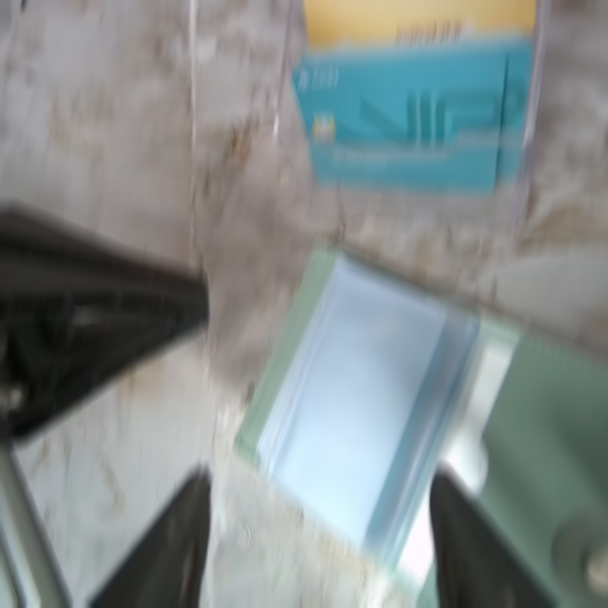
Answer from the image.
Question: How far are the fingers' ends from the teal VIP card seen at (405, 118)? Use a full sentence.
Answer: The teal VIP card seen at (405, 118) is located 0.133m from the end effector's fingertips.

